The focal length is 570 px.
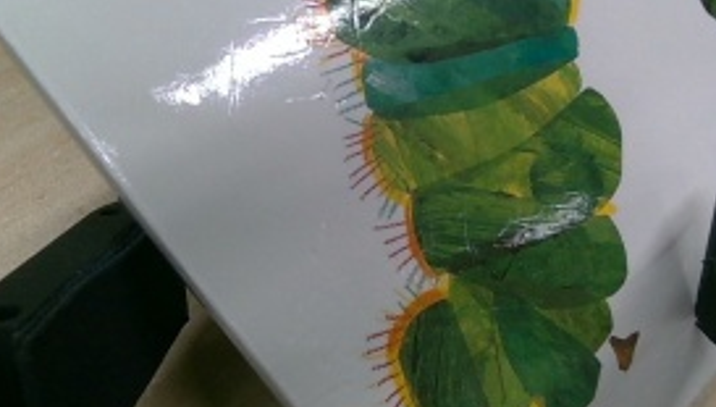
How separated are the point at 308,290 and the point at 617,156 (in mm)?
54

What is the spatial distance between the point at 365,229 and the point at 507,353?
2.8cm

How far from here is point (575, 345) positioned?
0.083 meters

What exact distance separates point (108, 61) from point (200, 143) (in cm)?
1.3

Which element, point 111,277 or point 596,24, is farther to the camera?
point 596,24

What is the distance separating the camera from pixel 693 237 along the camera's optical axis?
94 mm

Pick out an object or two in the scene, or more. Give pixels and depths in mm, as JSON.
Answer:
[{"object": "book", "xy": [234, 69], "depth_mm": 71}]

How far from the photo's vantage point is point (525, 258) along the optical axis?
8.0 centimetres

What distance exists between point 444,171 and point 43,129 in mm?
86

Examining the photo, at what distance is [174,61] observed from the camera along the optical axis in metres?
0.068

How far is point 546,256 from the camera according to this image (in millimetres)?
81

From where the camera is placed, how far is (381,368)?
0.072 meters

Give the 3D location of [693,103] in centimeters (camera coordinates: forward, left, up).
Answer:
(9.7, -6.0, 1.8)

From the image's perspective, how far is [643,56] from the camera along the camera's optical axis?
92 mm

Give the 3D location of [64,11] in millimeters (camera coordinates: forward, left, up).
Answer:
(63, 32, 21)

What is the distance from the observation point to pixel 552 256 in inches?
3.21
